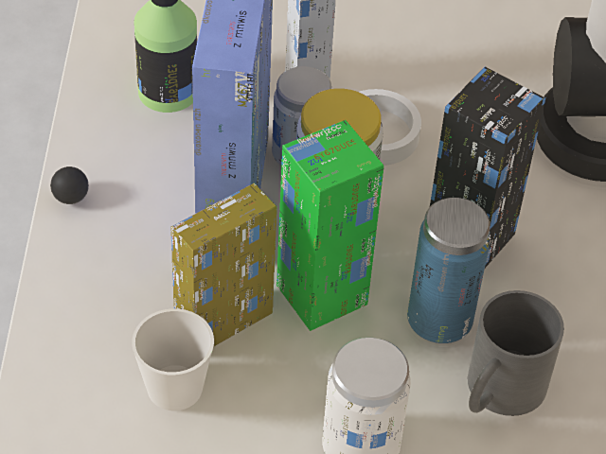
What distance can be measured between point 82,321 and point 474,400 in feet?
1.304

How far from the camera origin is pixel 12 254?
2.580 m

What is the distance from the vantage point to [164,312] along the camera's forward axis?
4.758ft

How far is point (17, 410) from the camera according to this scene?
146.3 centimetres

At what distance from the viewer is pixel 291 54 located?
67.40 inches

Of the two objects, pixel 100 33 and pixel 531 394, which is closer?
pixel 531 394

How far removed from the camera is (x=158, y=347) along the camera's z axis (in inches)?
58.09

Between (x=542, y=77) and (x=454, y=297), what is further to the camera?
(x=542, y=77)

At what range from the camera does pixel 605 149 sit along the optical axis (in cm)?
166.5

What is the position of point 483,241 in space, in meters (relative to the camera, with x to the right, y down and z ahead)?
(0.166, 0.014, 1.427)

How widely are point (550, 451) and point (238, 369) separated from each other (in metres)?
0.308

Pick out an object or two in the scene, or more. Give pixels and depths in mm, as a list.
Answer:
- box [328,223]: 1419 mm
- mug [516,334]: 1506 mm

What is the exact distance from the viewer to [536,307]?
146.6 cm

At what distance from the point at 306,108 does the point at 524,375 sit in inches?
13.40

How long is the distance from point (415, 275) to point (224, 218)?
0.661 ft

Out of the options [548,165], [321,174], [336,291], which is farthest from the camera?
[548,165]

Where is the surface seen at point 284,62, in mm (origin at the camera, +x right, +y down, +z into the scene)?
(-21, -189, 1783)

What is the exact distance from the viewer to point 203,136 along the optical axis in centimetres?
144.5
